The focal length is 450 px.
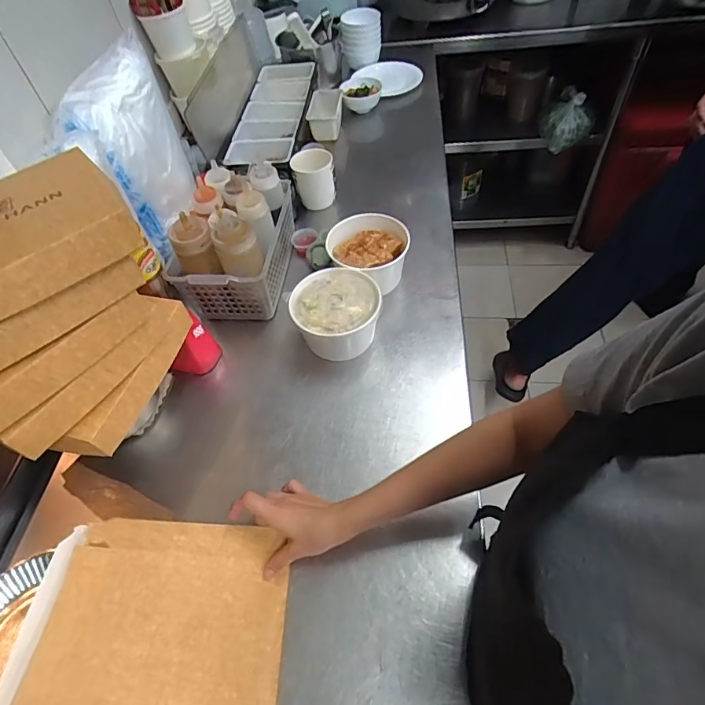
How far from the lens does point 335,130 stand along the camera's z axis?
42.93 inches

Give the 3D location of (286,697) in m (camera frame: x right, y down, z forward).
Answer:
(-0.068, 0.353, 0.456)

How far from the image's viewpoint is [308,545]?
491 millimetres

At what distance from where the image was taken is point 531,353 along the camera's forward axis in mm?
1351

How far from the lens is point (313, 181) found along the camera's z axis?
2.934ft

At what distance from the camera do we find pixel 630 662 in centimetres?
19.8

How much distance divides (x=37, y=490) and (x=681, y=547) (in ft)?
2.330

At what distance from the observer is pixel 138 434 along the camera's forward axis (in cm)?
65.2

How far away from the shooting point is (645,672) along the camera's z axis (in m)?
0.192

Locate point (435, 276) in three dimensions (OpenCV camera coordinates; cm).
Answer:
(14.6, -13.4, 79.7)

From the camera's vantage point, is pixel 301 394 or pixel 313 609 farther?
pixel 301 394

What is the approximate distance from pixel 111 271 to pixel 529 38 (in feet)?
5.080

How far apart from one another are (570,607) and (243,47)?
1364 millimetres

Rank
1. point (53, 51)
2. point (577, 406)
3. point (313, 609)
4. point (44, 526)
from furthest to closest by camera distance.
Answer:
point (53, 51)
point (44, 526)
point (313, 609)
point (577, 406)

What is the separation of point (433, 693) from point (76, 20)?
1108 mm

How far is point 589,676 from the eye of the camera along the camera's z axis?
8.31 inches

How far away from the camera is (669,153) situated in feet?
5.386

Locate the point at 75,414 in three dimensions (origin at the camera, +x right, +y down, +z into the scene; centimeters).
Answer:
(-30.2, 6.8, 47.9)

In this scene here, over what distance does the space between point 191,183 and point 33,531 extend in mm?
584

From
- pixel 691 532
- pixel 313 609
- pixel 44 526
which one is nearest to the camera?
pixel 691 532

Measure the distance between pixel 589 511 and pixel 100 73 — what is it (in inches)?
31.83

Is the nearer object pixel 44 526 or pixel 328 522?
pixel 328 522

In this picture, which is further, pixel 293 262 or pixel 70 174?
pixel 293 262
